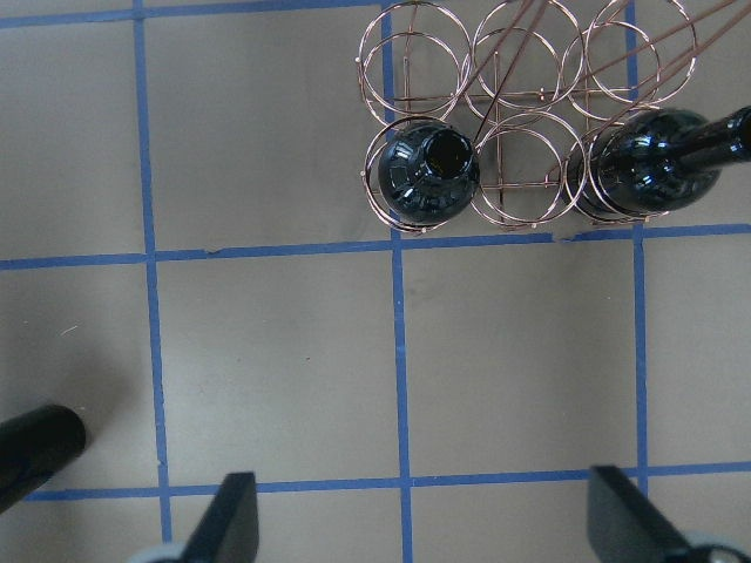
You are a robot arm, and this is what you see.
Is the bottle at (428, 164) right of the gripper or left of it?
right
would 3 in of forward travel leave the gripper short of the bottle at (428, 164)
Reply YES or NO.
YES
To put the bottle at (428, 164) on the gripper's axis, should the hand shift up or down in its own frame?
up
